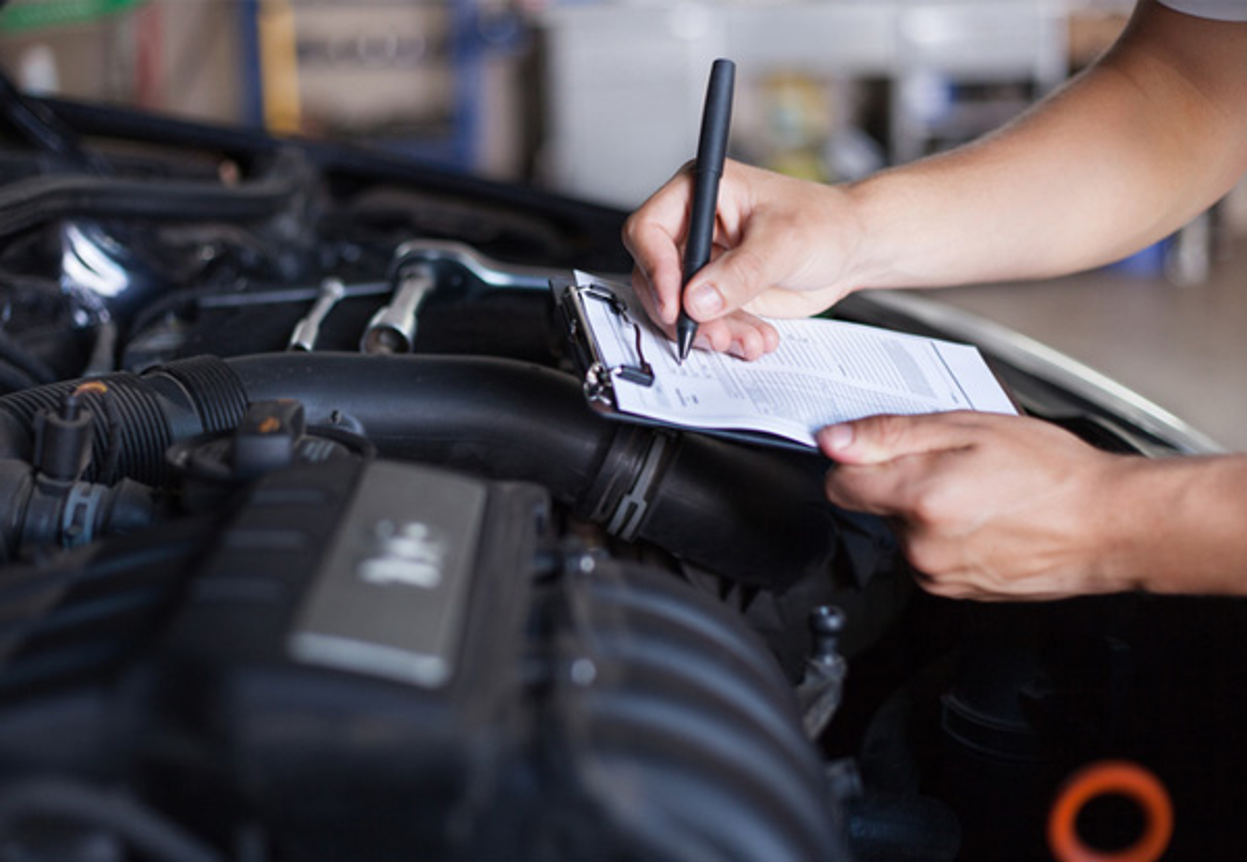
**Question:** The black pen — how long is it?
**Answer:** roughly 15.5 cm

**Question:** Not the length, the width: how wide is the black pen?
**Answer:** roughly 1.3 cm

**Question:** The clipboard at pixel x=763, y=385 is how far from the camera?
**Answer:** roughly 91.6 cm

**Question:** What's the depth to the metal clip on clipboard at pixel x=593, y=349?
**Answer:** roughly 89.8 cm

**Question:** If you stretched a string from the metal clip on clipboard at pixel x=593, y=349 straight to the clipboard at pixel x=763, y=385, how long would it be?
**Answer:** roughly 8.6 cm

